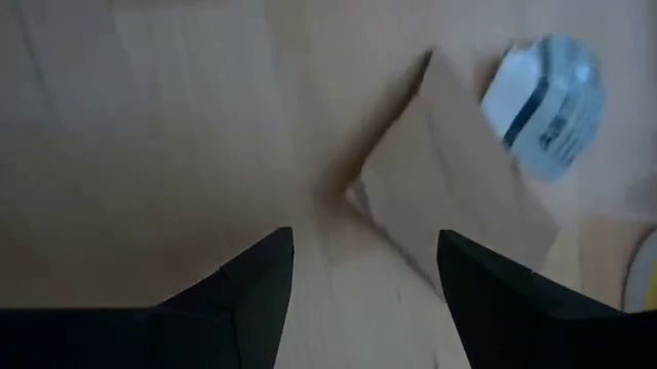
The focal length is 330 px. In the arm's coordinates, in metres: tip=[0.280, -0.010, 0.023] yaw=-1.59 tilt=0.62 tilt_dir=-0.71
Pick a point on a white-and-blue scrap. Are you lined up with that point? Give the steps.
White-and-blue scrap: at (543, 108)
Going straight down, the gripper lands at: (327, 238)
Error right in the image ≈ 0.133 m
Error up in the image ≈ 0.073 m
Image right, in the arm's axes = (cos(yaw), sin(yaw)) = (cos(-1.59), sin(-1.59)) = (-0.019, -1.000)
Image up, in the arm's axes = (-sin(yaw), cos(yaw)) = (1.000, -0.019)
Move = error right × image right + error up × image up = 0.133 × (-0.019, -1.000) + 0.073 × (1.000, -0.019) = (0.070, -0.134) m
New position = tip + move = (0.280, -0.010) + (0.070, -0.134) = (0.350, -0.144) m
Distance to move = √(0.070² + (-0.134)²) = 0.151 m
Lined up (within 0.02 m)? 0.151 ≥ 0.02, so no
